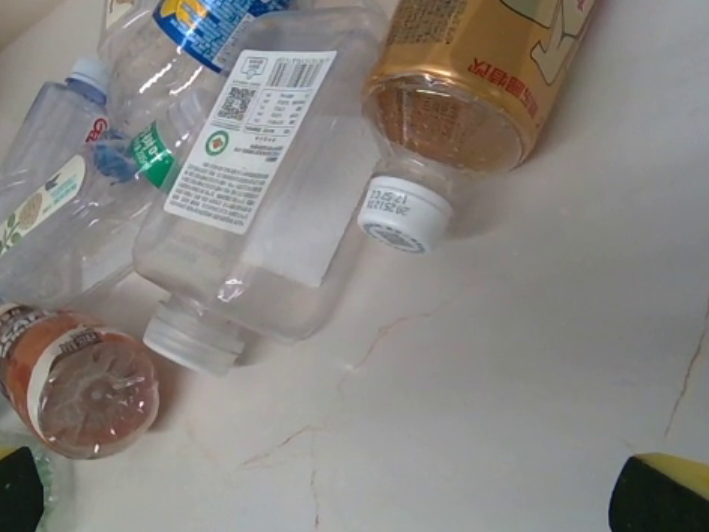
Direction check: does moving the white-labelled bottle at (260,194) to the brown bottle at (470,44) mean going left or right in the image?
[A] left [B] right
Answer: [B] right
I need the white-labelled bottle at (260,194) at the reddish bottle at (72,377). Do I move it left or right in the picture?
[A] left [B] right
Answer: [A] left
Which direction on screen, down or up, brings the brown bottle at (470,44) to the white-labelled bottle at (260,194)?
[A] down [B] up
Answer: [A] down
